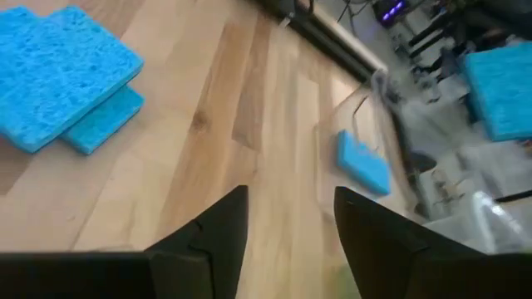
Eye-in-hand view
- the sponge at (361,163) left/right from fingers: right 12.8 cm
- axial distance tip to the sponge at (361,163): 26.3 cm
